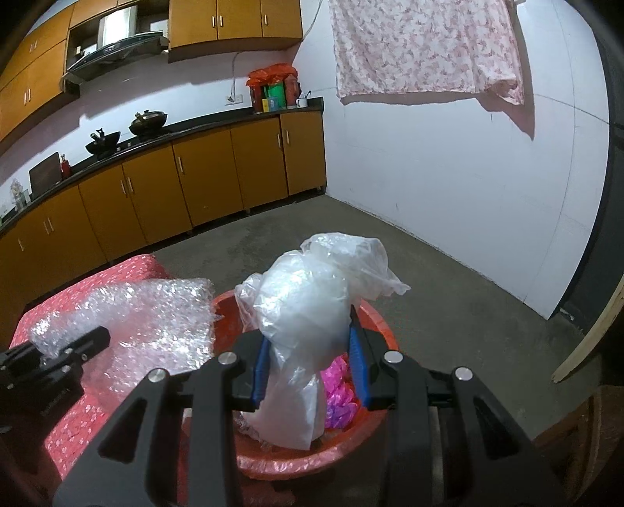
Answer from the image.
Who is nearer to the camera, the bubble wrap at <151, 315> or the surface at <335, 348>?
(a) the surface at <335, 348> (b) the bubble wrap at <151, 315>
a
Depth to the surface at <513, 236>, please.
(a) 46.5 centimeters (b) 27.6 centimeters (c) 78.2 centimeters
c
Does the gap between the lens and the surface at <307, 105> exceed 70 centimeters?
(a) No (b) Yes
b
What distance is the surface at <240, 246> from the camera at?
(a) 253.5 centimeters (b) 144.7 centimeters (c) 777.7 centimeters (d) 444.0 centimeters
b
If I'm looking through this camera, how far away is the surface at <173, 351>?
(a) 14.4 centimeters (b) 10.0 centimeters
a
